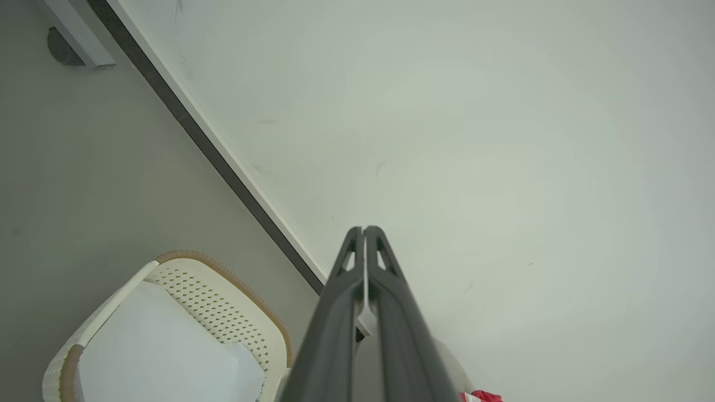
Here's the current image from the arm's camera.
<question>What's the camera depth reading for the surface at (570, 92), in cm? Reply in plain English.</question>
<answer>It's 48.9 centimeters away.</answer>
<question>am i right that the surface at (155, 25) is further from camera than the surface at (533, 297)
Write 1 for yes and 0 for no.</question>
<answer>0</answer>
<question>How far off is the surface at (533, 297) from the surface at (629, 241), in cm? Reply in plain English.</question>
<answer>About 26.1 centimeters.</answer>
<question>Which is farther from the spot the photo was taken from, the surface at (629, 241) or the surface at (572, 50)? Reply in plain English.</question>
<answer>the surface at (629, 241)</answer>
